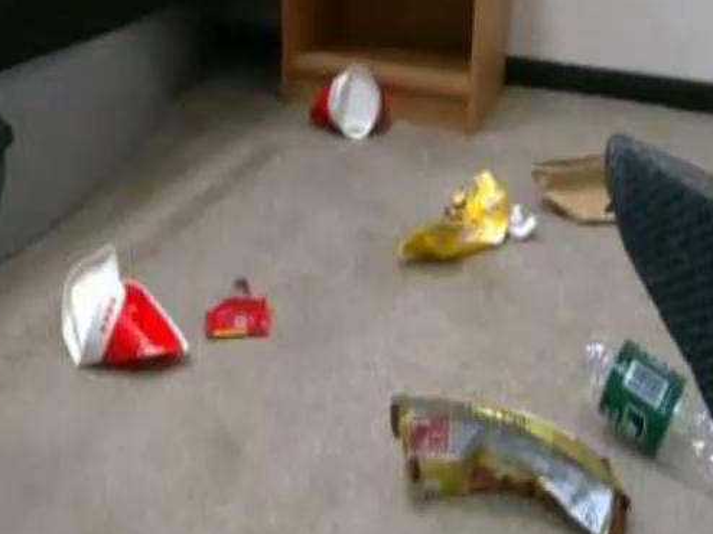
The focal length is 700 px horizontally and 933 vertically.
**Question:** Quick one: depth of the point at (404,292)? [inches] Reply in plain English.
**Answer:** Measured from the camera, the point at (404,292) is 33 inches away.

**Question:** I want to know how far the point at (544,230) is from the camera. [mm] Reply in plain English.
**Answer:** The depth of the point at (544,230) is 978 millimetres.

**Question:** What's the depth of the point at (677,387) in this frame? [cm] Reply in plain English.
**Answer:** In this image, the depth of the point at (677,387) is roughly 63 centimetres.

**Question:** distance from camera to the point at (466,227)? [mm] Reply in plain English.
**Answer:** Seen from the camera, the point at (466,227) lies at a depth of 921 millimetres.

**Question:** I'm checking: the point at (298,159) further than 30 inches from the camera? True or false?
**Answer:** True

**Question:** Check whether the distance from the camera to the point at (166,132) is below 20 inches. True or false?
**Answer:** False

